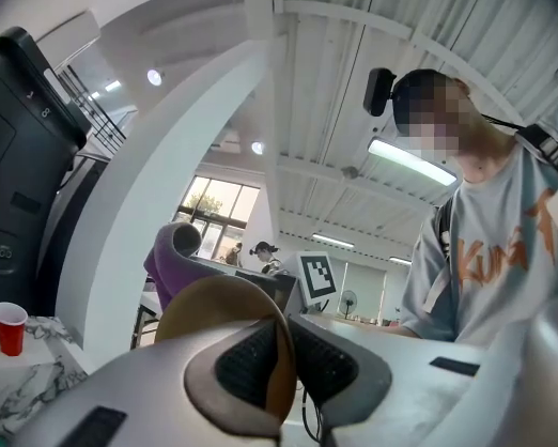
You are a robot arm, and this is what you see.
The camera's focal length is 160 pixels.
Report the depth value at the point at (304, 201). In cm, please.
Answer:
340.9 cm
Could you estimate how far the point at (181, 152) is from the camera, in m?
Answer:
0.505 m
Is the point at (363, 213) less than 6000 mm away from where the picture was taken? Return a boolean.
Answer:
true
